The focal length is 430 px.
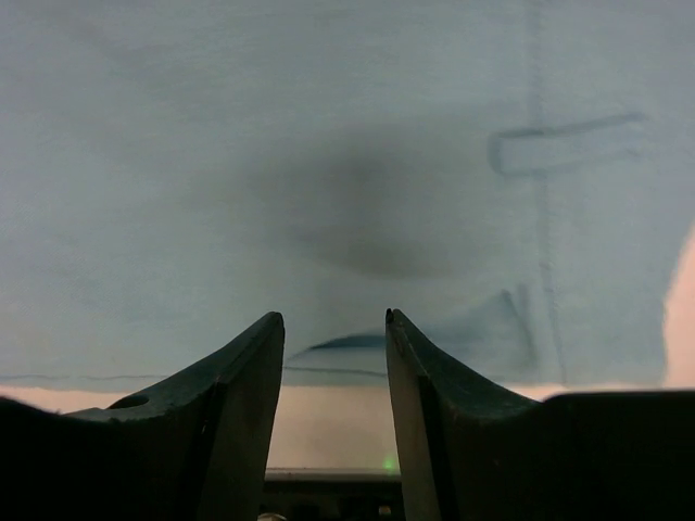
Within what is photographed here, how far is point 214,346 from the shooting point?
246 millimetres

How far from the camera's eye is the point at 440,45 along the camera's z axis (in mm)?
155

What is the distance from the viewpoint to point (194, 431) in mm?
62

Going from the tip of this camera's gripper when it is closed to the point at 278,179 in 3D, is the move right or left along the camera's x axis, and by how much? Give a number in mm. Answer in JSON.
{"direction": "left", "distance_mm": 26}

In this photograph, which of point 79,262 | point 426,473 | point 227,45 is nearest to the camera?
point 426,473

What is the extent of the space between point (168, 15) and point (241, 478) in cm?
16.6

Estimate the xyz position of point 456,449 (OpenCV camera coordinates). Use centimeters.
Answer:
(1.3, 2.2, 5.0)

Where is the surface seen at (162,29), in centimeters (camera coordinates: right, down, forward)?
(-7.3, -9.1, 16.6)

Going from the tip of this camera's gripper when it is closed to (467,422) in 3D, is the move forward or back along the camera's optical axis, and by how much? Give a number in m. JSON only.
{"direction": "back", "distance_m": 0.103}

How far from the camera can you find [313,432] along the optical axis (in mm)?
271

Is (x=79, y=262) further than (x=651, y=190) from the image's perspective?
Yes

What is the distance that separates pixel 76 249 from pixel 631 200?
0.266m

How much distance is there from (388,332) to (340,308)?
0.316 feet

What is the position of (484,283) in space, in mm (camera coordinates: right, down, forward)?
(64, 10, 201)

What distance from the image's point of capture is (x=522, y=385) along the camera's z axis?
228 millimetres

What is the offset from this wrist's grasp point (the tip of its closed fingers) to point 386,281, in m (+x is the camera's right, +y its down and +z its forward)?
(0.023, -0.010, 0.059)

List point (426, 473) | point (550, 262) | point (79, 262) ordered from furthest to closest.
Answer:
1. point (79, 262)
2. point (550, 262)
3. point (426, 473)

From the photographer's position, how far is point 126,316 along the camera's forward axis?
245 mm

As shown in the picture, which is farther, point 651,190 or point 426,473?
point 651,190

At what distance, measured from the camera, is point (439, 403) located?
7.1cm

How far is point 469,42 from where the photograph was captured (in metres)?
0.154

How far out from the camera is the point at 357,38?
158mm

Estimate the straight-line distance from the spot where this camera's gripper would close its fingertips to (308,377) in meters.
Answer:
0.111

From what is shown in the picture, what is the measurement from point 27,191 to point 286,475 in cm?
23.6

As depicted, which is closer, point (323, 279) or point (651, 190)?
point (651, 190)

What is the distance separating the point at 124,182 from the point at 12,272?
0.103 meters

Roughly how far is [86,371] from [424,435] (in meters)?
0.279
